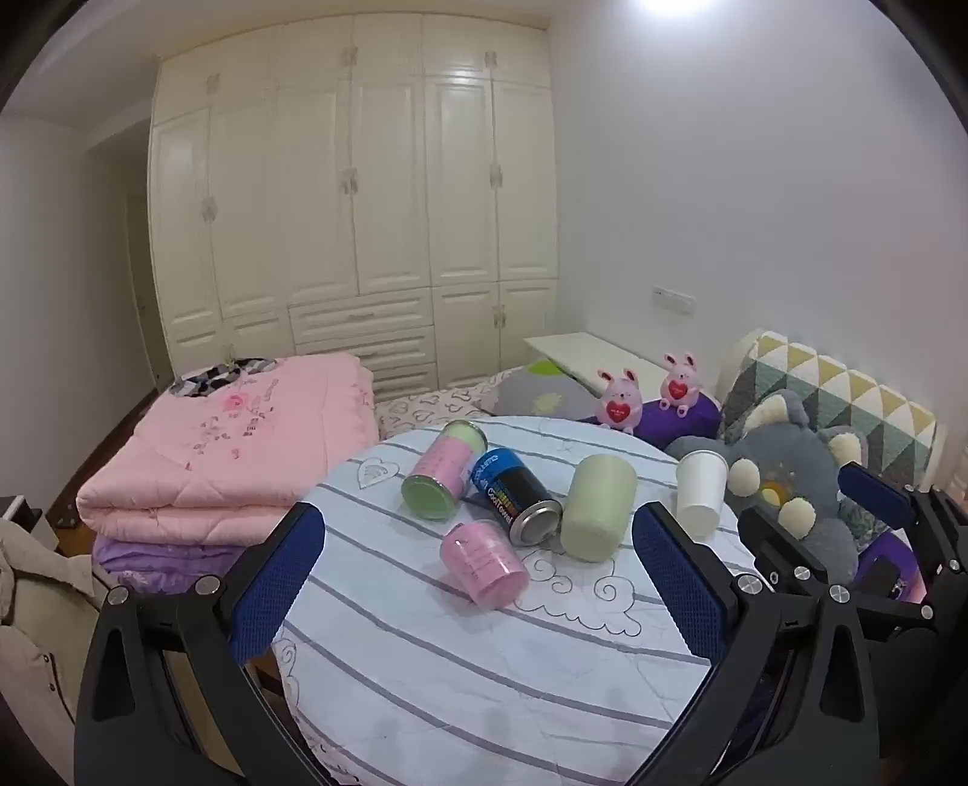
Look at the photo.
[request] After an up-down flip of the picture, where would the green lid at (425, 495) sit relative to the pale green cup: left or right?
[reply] left
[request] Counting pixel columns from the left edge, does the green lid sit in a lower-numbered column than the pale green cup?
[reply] yes
